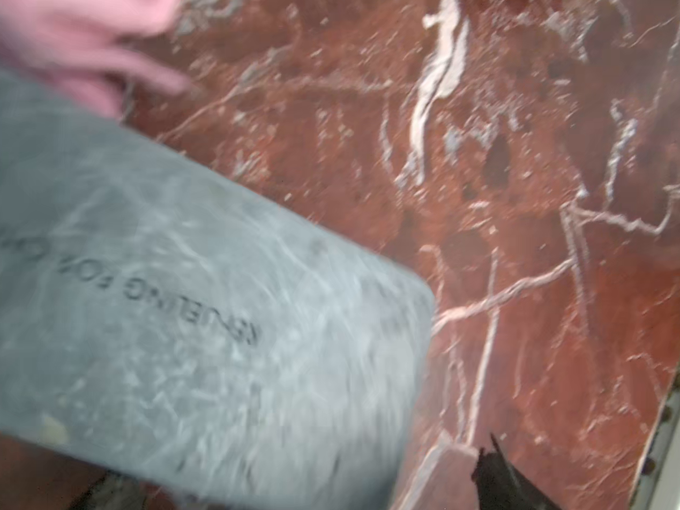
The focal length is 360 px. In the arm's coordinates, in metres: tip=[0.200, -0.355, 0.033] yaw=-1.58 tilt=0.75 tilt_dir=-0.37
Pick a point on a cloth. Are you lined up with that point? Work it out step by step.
Cloth: at (44, 5)
Going straight down, the gripper lands at: (288, 448)
Gap right in the image ≈ -0.067 m
Gap up in the image ≈ 0.096 m
Image right, in the arm's axes = (cos(yaw), sin(yaw)) = (cos(-1.58), sin(-1.58)) = (-0.009, -1.000)
Image up, in the arm's axes = (-sin(yaw), cos(yaw)) = (1.000, -0.009)
Move = gap right * image right + gap up * image up = -0.067 * (-0.009, -1.000) + 0.096 * (1.000, -0.009) = (0.097, 0.066) m
Target = tip + move = (0.200, -0.355) + (0.097, 0.066) = (0.297, -0.289) m
Length of the move = sqrt(0.097^2 + 0.066^2) = 0.117 m
Lined up (within 0.02 m)? 0.117 >= 0.02, so no
